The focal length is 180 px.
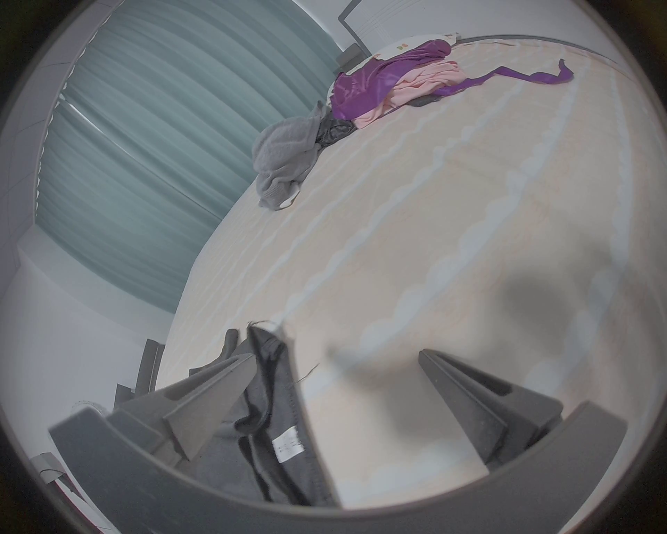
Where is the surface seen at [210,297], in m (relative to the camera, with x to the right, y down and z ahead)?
(-0.298, 0.071, 0.386)

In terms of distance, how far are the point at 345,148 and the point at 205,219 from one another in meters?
1.62

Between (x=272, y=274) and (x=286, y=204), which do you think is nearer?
(x=272, y=274)

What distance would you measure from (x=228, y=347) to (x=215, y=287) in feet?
0.83

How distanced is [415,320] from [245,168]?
1607 mm

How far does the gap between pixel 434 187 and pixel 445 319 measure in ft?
0.34

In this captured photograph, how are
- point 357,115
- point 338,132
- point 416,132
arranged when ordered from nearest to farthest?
point 416,132, point 357,115, point 338,132

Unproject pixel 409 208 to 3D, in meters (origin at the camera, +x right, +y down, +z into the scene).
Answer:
(0.061, -0.048, 0.134)

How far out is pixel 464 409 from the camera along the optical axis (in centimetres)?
4.8

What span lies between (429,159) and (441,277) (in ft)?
0.40

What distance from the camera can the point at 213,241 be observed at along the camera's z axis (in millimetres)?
904

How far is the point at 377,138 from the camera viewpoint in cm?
23.1

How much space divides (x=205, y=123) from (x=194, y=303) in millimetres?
1331

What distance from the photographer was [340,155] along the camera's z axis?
11.16 inches

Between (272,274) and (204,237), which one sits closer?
(272,274)

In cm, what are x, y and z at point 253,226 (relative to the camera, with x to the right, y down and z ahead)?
(-19.0, -9.9, 40.5)

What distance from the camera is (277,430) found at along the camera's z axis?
0.344 ft

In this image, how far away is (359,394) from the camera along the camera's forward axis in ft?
0.30

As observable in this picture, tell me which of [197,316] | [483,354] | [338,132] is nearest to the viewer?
[483,354]

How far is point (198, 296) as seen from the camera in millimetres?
500

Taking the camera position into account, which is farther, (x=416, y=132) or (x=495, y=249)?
(x=416, y=132)

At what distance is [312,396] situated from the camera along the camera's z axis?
0.11 metres

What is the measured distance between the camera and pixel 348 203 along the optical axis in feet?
0.63
